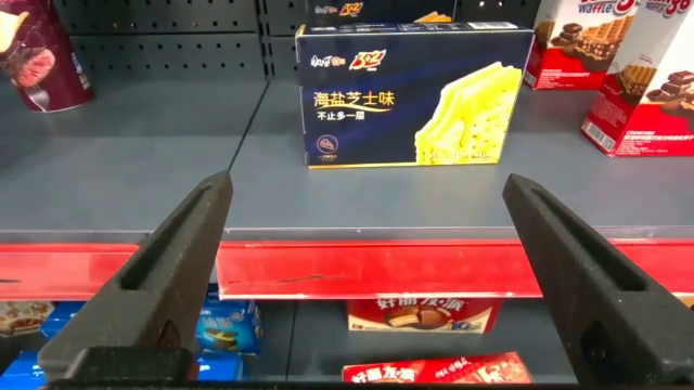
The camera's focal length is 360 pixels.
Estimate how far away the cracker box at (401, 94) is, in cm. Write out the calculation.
Real span ≈ 15.6 cm
Edge pixels: (301, 97), (517, 92)
Span in the image = √((517 − 301)² + (97 − 92)²) = 216 px
Distance = focal length × real span ÷ span in the image = 360 × 15.6 ÷ 216 = 26.0 cm
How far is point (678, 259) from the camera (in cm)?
21.9
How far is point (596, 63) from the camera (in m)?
0.38
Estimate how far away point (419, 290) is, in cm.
23.4
